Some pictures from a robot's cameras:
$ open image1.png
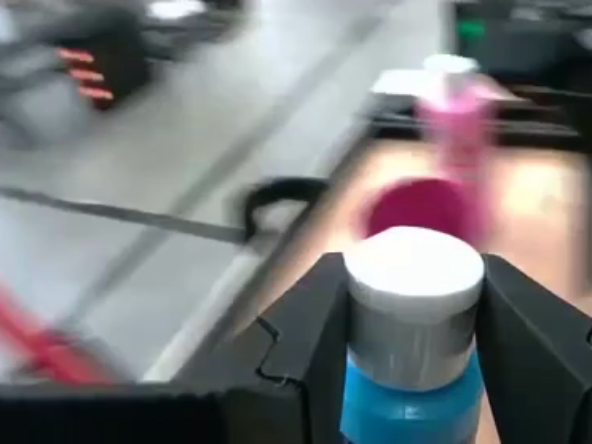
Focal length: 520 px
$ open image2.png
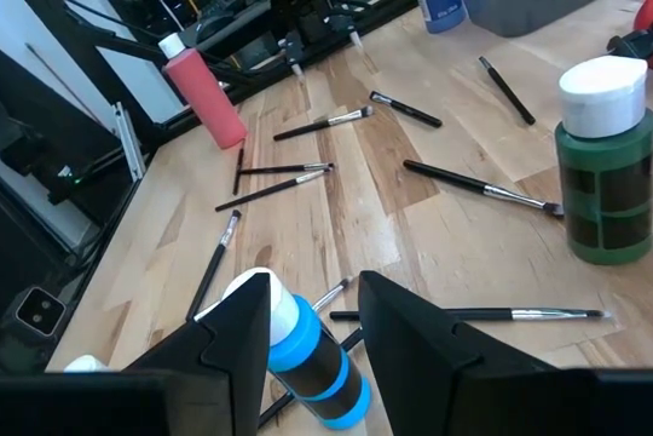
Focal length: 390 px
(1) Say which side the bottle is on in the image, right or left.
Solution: Left
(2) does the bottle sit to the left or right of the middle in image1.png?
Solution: Right
